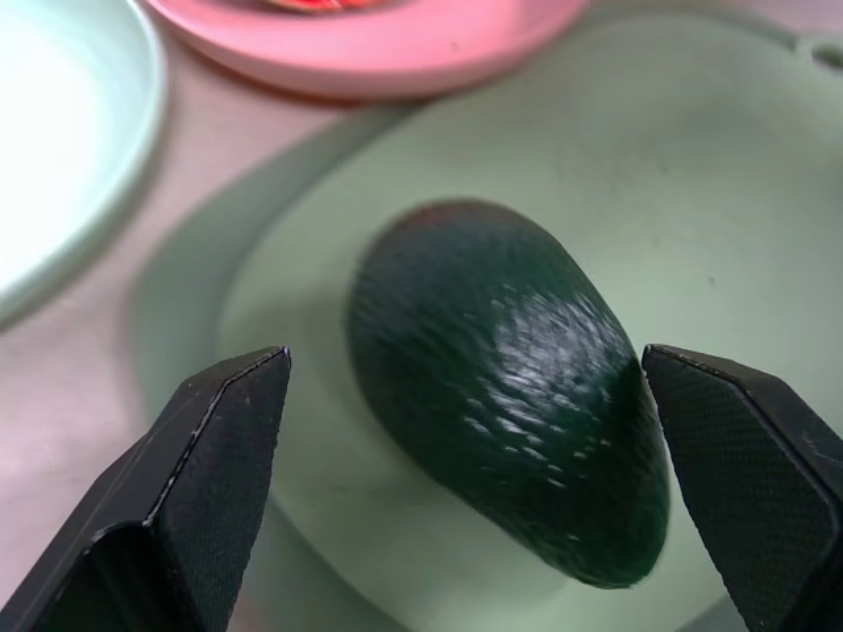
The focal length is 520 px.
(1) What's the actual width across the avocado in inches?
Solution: Approximately 1.9 inches
